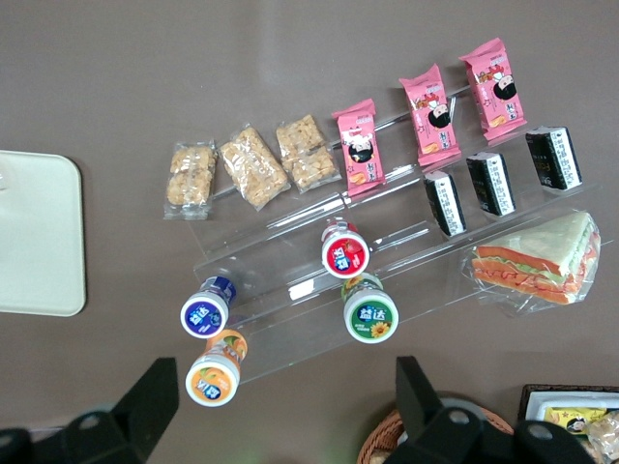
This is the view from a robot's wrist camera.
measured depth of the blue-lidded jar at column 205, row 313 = 0.448 meters
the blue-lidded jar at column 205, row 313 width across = 0.050 meters
